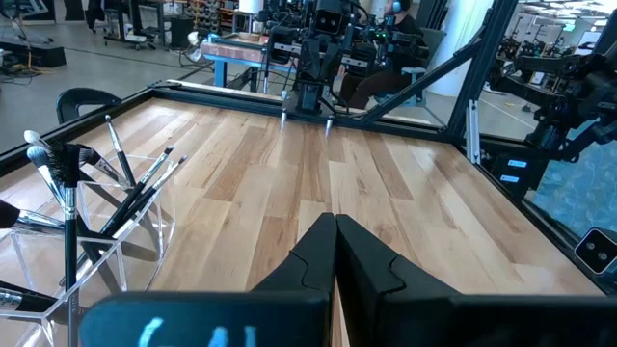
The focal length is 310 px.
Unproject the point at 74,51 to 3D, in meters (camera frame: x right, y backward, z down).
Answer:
(-3.135, -4.100, -1.664)

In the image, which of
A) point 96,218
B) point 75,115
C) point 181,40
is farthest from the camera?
point 181,40

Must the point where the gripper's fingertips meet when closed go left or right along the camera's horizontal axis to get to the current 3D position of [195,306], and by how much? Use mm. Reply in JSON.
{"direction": "left", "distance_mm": 23}

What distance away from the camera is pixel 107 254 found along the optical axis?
20.0 centimetres

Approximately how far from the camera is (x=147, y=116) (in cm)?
62.0

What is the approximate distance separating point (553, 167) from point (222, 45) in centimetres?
159.4

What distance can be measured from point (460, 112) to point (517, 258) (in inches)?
16.71

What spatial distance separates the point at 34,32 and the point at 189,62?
6.003 ft

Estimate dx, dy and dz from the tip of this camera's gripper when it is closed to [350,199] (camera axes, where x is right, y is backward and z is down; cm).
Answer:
(4.8, -34.9, 1.4)

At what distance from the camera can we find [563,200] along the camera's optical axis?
769mm

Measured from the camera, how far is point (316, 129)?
695mm

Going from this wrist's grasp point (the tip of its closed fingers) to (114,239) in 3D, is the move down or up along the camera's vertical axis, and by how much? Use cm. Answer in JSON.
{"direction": "down", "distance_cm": 2.3}

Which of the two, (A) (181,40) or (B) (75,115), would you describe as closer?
(B) (75,115)

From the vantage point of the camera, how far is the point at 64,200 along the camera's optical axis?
0.196m

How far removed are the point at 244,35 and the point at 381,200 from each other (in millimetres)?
1980

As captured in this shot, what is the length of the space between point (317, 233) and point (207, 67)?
4800 millimetres

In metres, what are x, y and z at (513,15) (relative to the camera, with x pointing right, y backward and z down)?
(0.413, -0.630, -0.328)

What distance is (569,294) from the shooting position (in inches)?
13.52

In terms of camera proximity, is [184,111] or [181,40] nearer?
[184,111]

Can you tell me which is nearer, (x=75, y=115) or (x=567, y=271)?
(x=567, y=271)

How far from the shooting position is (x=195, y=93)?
0.751 m

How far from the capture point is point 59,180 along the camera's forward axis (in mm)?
194

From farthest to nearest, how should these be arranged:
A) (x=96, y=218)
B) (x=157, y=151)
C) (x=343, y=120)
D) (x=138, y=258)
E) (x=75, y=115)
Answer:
1. (x=343, y=120)
2. (x=75, y=115)
3. (x=157, y=151)
4. (x=96, y=218)
5. (x=138, y=258)

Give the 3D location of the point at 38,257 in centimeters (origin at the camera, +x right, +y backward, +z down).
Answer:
(-24.8, -28.1, 7.4)

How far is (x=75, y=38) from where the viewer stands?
4215 millimetres

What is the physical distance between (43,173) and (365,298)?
219 millimetres

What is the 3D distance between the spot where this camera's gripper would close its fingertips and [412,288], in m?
0.051
